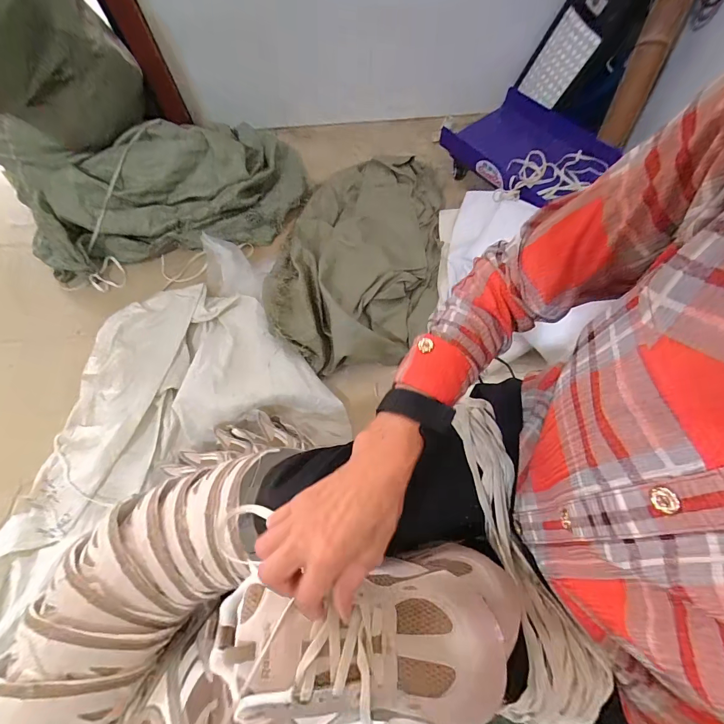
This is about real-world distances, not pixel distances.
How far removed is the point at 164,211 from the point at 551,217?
101.6 centimetres

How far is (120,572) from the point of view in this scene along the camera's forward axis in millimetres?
405

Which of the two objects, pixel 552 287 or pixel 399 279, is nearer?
pixel 552 287

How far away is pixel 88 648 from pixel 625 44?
1660 millimetres

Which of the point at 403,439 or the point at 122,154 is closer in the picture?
the point at 403,439

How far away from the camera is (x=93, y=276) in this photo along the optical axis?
971 mm

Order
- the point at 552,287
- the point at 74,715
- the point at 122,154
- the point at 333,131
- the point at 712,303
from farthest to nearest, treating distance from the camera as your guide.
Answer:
the point at 333,131 → the point at 122,154 → the point at 74,715 → the point at 552,287 → the point at 712,303

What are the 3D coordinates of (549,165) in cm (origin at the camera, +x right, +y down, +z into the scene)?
(54.7, -57.3, 106.2)

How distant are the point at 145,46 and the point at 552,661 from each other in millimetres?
1480

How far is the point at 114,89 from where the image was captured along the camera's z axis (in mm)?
879

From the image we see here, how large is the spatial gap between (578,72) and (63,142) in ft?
4.69

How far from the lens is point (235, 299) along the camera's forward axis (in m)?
0.86

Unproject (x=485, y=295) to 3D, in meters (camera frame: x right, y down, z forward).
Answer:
(0.105, -0.056, 0.309)

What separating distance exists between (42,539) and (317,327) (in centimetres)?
68.0

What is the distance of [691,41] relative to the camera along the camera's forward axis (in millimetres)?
913

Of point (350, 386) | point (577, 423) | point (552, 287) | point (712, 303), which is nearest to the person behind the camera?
point (712, 303)

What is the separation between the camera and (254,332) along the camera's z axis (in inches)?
33.18

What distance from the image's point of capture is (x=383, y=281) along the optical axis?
2.868ft

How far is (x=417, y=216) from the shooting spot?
3.284ft

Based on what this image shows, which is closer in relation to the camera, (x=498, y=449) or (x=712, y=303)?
(x=712, y=303)

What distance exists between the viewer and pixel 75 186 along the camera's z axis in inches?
36.14

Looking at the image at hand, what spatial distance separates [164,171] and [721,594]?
118.1cm

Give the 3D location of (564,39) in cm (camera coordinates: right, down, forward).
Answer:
(58.7, -93.9, 105.8)
